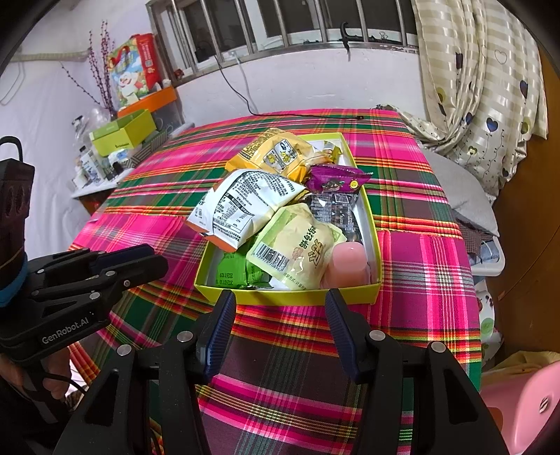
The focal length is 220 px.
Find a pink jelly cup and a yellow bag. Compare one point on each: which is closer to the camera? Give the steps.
Pink jelly cup: pixel (350, 263), depth ≈ 14.3 cm
Yellow bag: pixel (277, 154), depth ≈ 22.5 cm
Comparison: 14.3 < 22.5
Closer to the camera: pink jelly cup
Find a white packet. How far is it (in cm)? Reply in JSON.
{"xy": [245, 207], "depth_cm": 17.6}
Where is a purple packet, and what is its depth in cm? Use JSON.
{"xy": [336, 180], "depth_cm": 20.7}
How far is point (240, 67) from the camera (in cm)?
63.4
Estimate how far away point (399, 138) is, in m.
0.352
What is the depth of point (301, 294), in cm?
15.3
